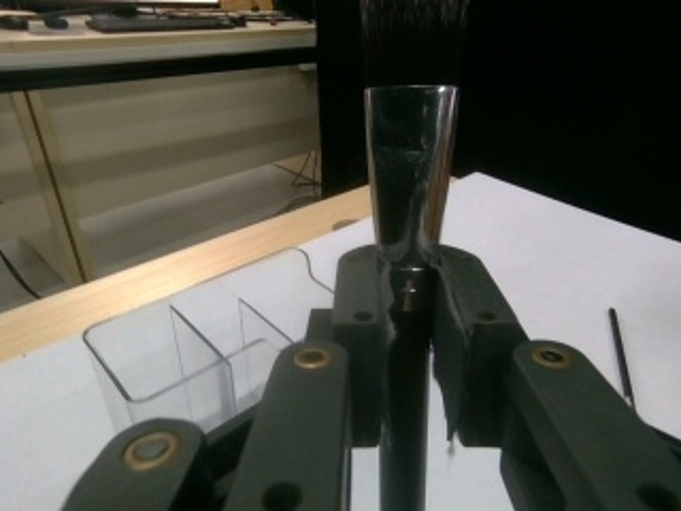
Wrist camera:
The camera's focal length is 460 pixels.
Which lies at a shorter distance from the camera: pixel (630,218) or the organizer @ (188,343)?
The organizer @ (188,343).
Which object has the greater depth, pixel (184,352) or pixel (675,467)?
Pixel (184,352).
Tell me the distance between the camera and pixel (377,282).
8.7 centimetres.
Is it pixel (533,433) or pixel (237,150) that's closer to the camera?
Pixel (533,433).
